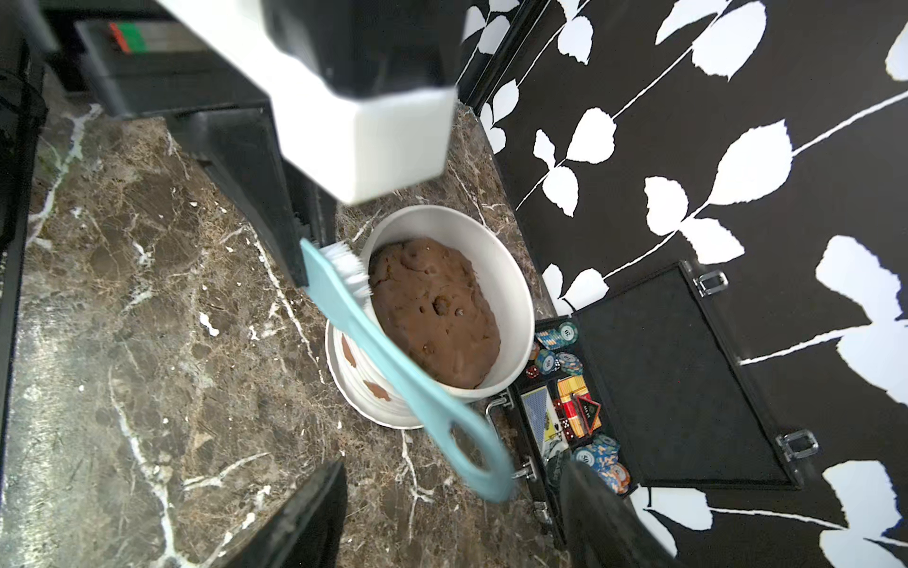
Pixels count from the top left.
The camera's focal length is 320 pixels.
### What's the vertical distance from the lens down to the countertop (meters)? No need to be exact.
0.42 metres

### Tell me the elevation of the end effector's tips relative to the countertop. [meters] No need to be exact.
0.33 metres

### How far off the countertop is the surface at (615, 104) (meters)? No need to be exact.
0.25 metres

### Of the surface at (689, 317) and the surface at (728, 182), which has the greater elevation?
the surface at (728, 182)

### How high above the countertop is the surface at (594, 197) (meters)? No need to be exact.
0.15 metres

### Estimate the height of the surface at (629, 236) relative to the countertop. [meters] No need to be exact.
0.18 metres

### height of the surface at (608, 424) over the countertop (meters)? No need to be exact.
0.03 metres

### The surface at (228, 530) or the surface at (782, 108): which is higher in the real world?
the surface at (782, 108)

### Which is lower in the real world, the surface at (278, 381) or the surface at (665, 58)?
the surface at (278, 381)

